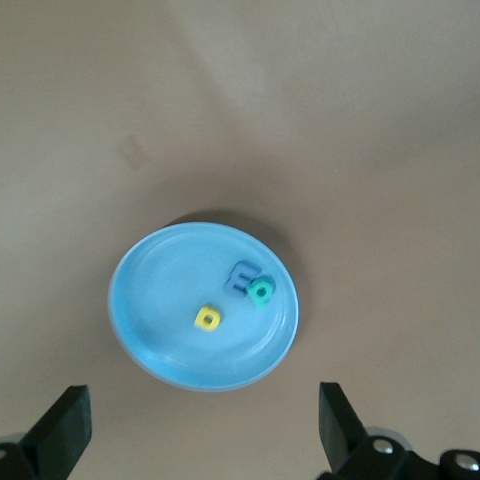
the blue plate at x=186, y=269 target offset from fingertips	left by 3.7 cm, then up by 1.5 cm, then forward by 24.5 cm
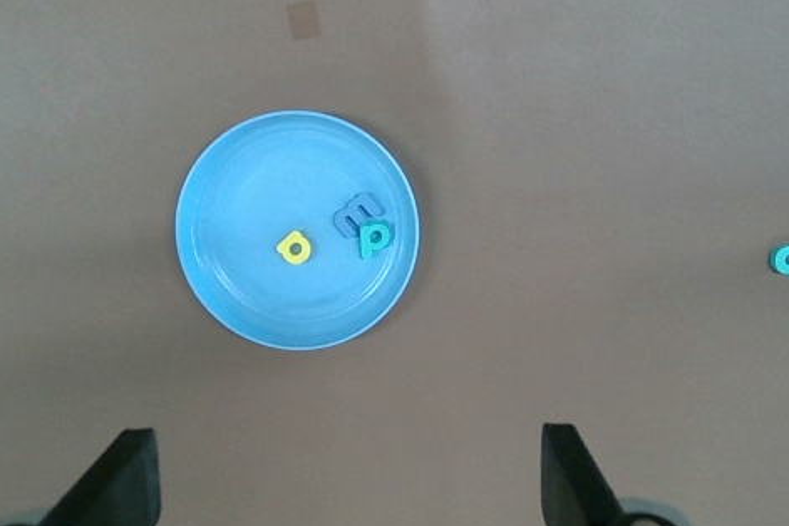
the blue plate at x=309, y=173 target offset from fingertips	left by 6.1 cm, then up by 4.5 cm, then forward by 38.3 cm
